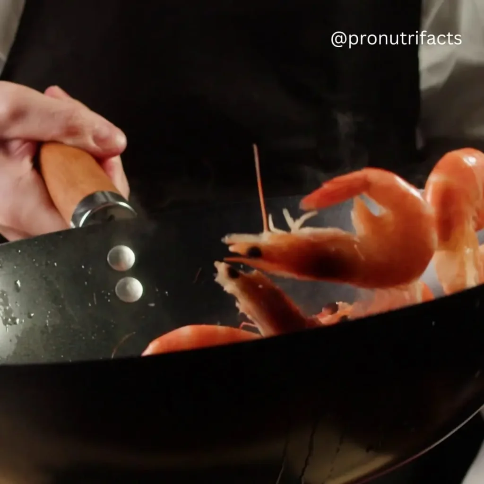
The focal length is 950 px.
farthest of the spot at (262, 94) and the cooked shrimp at (344, 250) = The spot at (262, 94)
camera depth of the spot at (83, 366) = 251 mm
the spot at (395, 188) camera depth = 356 mm
the spot at (0, 289) depth = 404 mm
measured distance the cooked shrimp at (344, 250) to the spot at (262, 94) = 161 mm
